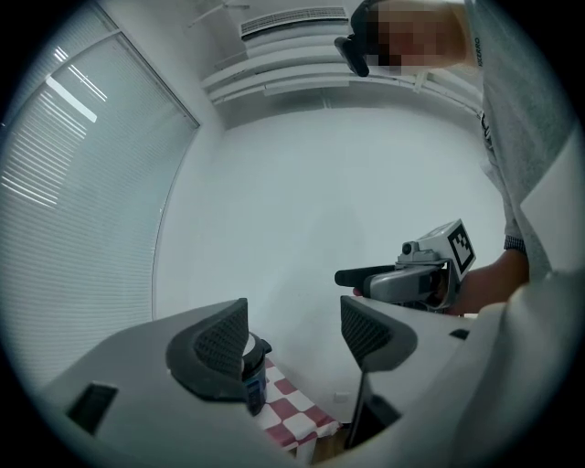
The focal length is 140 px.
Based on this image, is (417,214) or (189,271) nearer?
(417,214)

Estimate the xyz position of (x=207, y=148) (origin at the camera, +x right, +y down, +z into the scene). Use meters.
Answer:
(-0.782, -0.748, 1.017)

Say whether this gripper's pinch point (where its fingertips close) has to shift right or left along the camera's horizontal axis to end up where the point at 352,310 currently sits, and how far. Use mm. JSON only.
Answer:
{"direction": "right", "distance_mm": 29}

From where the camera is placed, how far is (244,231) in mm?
855

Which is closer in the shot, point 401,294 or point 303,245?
point 401,294

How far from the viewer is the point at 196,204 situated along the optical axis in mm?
961

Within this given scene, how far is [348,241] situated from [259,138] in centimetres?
113.2

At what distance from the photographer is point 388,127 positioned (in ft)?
2.870

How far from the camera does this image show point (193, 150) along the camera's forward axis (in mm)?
873

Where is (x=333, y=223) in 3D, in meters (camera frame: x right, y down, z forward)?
(0.225, -0.043, 0.761)

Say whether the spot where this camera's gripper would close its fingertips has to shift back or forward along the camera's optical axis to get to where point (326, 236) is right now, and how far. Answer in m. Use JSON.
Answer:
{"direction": "forward", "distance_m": 0.639}

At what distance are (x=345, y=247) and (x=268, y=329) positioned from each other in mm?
629

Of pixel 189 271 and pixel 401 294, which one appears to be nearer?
pixel 401 294

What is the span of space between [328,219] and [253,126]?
120.6 cm

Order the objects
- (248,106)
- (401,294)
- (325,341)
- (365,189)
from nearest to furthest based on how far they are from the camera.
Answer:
(401,294) → (325,341) → (365,189) → (248,106)

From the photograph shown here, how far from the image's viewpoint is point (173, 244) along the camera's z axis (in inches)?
29.45

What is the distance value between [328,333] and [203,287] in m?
0.839

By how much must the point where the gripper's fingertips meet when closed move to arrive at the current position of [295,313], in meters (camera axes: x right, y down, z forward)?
(0.004, 0.388, 0.556)

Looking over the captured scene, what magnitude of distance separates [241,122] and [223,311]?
5.777 ft

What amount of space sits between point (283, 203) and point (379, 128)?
3.433ft

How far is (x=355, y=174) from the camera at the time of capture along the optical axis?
81.5 centimetres

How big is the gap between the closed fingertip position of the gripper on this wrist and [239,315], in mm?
56

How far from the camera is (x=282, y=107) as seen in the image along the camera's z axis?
3.849 ft

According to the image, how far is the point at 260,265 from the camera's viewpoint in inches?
30.62

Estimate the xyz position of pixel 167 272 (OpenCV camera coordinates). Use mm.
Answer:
(-809, 270, 685)

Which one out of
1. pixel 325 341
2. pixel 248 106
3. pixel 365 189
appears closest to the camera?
pixel 325 341

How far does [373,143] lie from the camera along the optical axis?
0.853 metres
